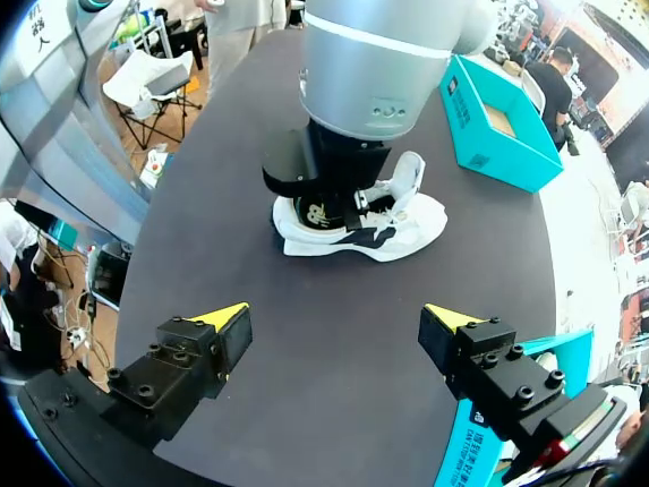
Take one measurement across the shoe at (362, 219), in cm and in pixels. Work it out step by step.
True size: about 25.6 cm
Edges: (283, 247), (428, 196)
Size in the image = sqrt((428 - 283)^2 + (247 - 196)^2) = 154 px
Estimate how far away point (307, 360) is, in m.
0.314
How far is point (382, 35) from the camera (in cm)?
8.4
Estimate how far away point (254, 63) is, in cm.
58.3
